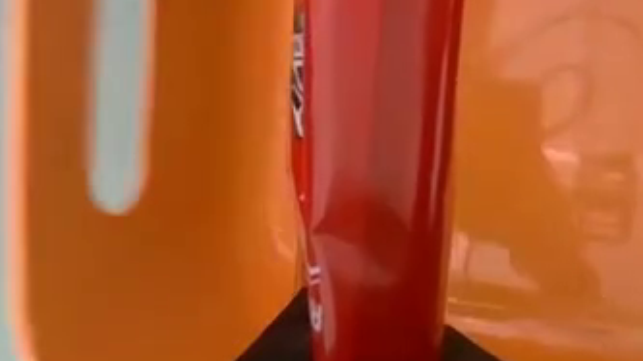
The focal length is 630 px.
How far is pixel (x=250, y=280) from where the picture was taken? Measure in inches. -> Approximately 8.6 in.
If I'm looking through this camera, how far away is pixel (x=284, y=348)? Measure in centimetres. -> I'd estimate 7.9 cm.
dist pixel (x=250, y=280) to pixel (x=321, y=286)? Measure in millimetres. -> roughly 162 mm
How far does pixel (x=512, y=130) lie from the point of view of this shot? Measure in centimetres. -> It's roughly 20.2 cm from the lens.
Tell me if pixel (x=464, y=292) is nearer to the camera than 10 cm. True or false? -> false
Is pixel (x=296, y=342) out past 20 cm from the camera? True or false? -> false
